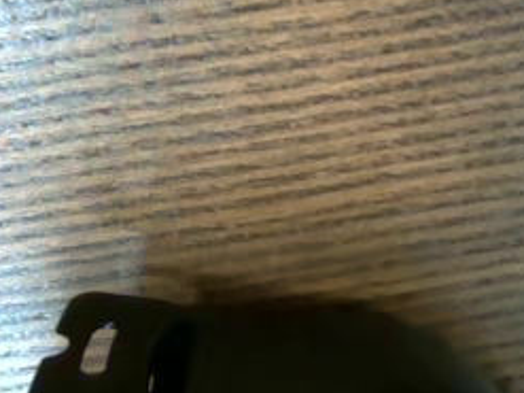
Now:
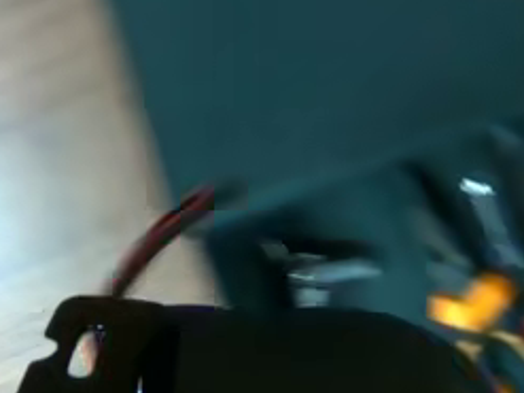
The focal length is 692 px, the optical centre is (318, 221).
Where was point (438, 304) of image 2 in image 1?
out of view
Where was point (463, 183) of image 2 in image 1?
out of view
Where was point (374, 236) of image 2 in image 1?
out of view
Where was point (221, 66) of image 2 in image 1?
out of view
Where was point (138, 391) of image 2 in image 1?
on the gripper
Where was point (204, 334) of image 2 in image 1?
on the gripper
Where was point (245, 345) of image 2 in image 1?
on the gripper
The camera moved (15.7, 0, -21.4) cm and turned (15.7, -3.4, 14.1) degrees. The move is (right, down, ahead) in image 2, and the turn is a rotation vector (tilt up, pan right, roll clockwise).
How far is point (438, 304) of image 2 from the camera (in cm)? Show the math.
Match in image 1: out of view, so can't triangulate
Depth ≈ 30.8 cm
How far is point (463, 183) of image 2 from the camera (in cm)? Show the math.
Match in image 1: out of view, so can't triangulate
Depth ≈ 29.4 cm
